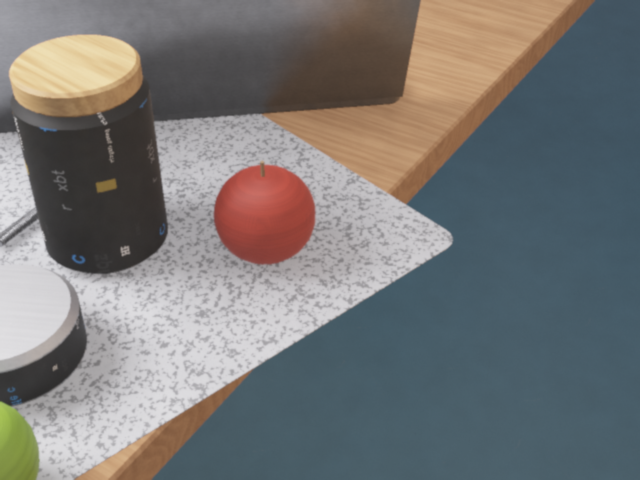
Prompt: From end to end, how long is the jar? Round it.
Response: 6 in.

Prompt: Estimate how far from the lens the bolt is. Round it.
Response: 24 in.

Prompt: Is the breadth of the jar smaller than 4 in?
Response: Yes.

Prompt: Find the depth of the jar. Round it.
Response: 20 in.

